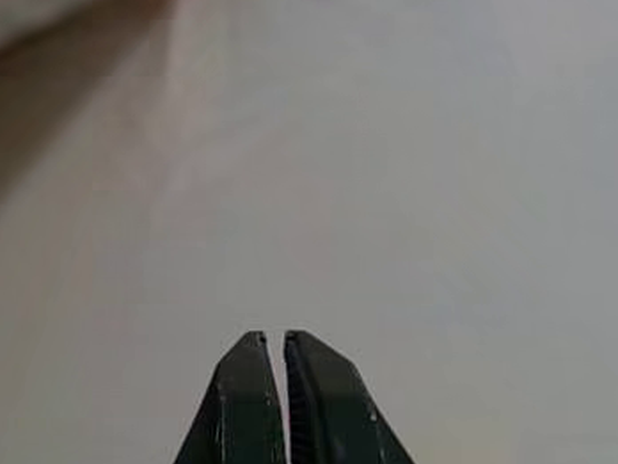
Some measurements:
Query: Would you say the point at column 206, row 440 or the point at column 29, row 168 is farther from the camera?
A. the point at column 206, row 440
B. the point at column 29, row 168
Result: B.
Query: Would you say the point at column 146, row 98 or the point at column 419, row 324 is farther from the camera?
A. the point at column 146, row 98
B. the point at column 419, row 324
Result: A.
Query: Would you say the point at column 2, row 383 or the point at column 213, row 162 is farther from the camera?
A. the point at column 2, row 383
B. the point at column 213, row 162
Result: B.
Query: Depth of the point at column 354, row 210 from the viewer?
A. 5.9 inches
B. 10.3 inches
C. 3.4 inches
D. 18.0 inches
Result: B.
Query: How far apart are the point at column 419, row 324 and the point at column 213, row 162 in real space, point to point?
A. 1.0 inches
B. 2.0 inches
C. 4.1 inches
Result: C.
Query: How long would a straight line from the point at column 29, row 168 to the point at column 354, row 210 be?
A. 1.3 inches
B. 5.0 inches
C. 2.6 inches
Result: B.
